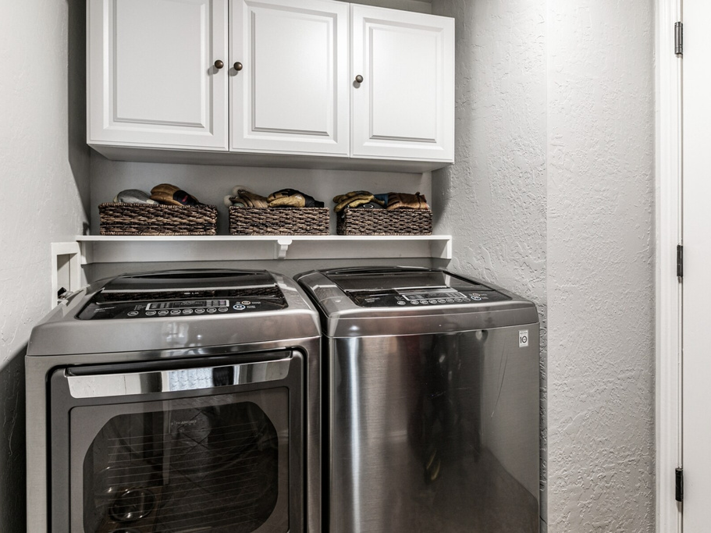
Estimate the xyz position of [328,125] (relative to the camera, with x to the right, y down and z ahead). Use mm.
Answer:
(-99, -513, 1656)

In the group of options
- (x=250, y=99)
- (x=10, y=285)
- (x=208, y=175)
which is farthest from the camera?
(x=208, y=175)

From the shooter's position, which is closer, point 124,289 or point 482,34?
point 124,289

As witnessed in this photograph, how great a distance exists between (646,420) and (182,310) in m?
1.52

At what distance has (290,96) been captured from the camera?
5.27 feet

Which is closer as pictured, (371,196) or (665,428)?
(665,428)

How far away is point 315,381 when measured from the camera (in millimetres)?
1210

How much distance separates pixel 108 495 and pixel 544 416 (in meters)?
1.23

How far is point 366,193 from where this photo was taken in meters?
1.88

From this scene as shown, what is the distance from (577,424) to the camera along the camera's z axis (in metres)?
1.46

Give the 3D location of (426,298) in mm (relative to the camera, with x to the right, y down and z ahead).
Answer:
(217, 98, 1399)

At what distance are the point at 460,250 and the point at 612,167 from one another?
618mm

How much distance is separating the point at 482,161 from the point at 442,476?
110cm

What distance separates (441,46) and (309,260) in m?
1.00

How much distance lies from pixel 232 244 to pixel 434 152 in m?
0.88

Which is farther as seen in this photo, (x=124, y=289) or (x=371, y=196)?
(x=371, y=196)

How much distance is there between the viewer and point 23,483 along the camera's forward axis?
117 centimetres

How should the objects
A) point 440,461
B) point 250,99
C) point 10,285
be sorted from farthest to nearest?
point 250,99
point 440,461
point 10,285

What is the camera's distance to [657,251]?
60.1 inches

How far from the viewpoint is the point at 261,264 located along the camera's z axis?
1.93 meters

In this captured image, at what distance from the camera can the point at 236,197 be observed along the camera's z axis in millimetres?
1764

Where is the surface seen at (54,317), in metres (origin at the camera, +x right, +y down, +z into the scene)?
(-0.71, 0.12, 1.07)

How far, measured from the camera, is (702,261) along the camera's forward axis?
4.58 ft
